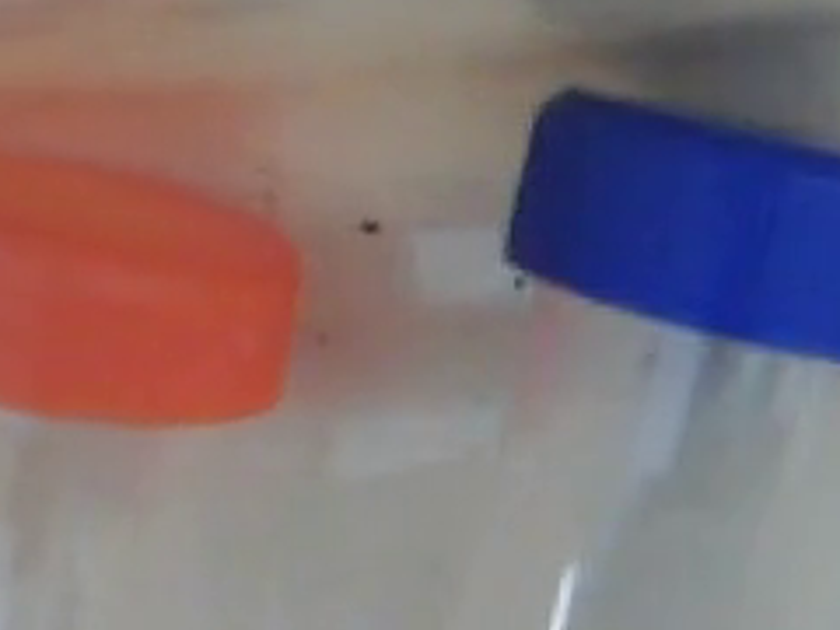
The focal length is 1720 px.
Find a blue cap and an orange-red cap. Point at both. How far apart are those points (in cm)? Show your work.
Blue cap: pixel (691, 222), depth ≈ 11.2 cm
Orange-red cap: pixel (5, 281), depth ≈ 12.1 cm
Difference in the image plane ≈ 4.7 cm
Depth difference = 12.1 - 11.2 = 0.9 cm
Straight-line distance = √(difference in the image plane² + depth difference²) = √(4.7² + 0.9²) = 4.8 cm
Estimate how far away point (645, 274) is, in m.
0.113
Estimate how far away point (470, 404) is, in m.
0.143
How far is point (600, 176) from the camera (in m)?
0.115
